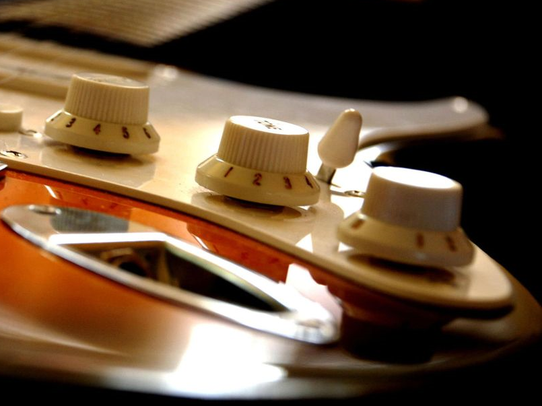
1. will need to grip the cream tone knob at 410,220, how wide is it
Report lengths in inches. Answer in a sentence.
I'd say 1.0 in.
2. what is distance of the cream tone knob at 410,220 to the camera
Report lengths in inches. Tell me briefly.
9.8 in.
